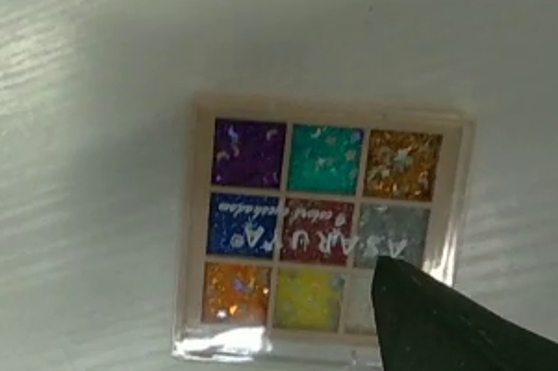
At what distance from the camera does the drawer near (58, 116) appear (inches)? Can't see any drawer
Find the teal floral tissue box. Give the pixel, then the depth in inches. Not in frame
Find a square multicolour palette. Give the pixel, then the depth in inches. (325, 234), 7.6 in
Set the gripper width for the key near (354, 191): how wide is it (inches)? Can't see any key
